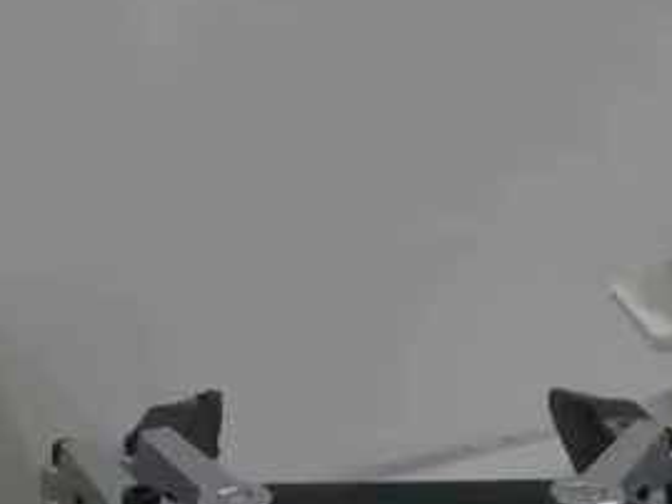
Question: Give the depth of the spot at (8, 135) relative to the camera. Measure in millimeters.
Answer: around 650 millimeters

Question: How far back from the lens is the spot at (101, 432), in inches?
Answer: around 27.5 inches

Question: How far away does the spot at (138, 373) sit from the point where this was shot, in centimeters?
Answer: around 68.6 centimeters

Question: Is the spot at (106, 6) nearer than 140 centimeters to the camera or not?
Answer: yes

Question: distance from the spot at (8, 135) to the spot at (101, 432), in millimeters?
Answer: around 256 millimeters

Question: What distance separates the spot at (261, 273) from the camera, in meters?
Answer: around 0.666 meters

